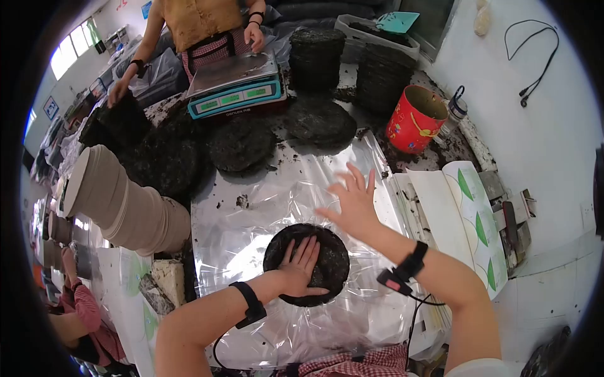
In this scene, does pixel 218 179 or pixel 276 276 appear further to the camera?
pixel 218 179

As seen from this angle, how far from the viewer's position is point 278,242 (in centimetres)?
37.6

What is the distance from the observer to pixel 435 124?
461mm

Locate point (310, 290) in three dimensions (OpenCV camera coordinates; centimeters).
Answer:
(-1.1, 21.2, 37.2)

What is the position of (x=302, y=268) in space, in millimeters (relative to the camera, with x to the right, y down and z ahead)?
(-29, 170, 400)

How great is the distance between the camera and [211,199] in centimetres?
51.9

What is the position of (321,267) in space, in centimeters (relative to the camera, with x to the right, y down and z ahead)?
(1.4, 17.6, 42.0)

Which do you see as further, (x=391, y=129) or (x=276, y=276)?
(x=391, y=129)

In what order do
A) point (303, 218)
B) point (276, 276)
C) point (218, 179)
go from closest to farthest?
point (276, 276) < point (303, 218) < point (218, 179)

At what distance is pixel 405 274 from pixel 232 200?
0.469 metres

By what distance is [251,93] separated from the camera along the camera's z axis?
0.556 m

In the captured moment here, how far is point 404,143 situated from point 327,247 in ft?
1.389

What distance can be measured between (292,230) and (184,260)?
14.03 inches

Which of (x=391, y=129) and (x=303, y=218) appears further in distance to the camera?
(x=391, y=129)

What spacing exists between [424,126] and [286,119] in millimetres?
431

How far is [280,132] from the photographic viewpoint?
627 mm

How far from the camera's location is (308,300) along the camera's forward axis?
353 mm

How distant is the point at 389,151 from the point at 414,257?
431 mm

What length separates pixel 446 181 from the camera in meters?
0.556

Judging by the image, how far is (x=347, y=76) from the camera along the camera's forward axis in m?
0.795

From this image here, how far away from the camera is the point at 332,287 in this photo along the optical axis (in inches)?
14.61

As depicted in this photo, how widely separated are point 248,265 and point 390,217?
0.408 m

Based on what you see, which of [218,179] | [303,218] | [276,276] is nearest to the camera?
[276,276]
